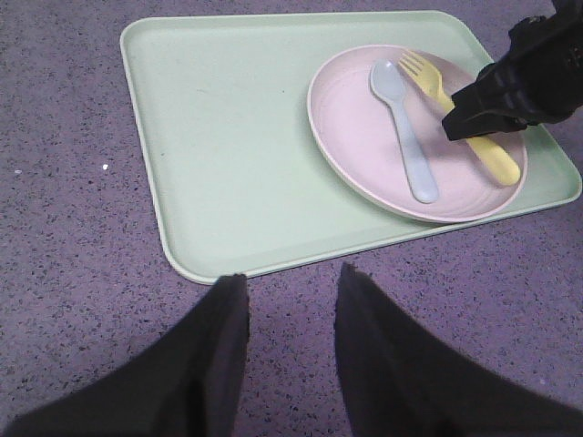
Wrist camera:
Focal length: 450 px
1. Which is further into the scene, the surface at [161, 391] or the surface at [455, 256]? Tell me briefly.
It's the surface at [455, 256].
2. Which is the far one, the surface at [204, 191] or the surface at [271, 104]? Tell me briefly.
The surface at [271, 104], it's more distant.
3. Please report the distance between the lens and the surface at [238, 250]. Tell me briefly.
I'd estimate 0.320 metres.
4. How far away does the surface at [101, 146] sit from the point where this was shot? Tell me briefly.
About 0.346 metres.
5. Estimate the camera's range to the surface at [404, 346]. Tell me briefly.
Roughly 0.079 metres from the viewpoint.
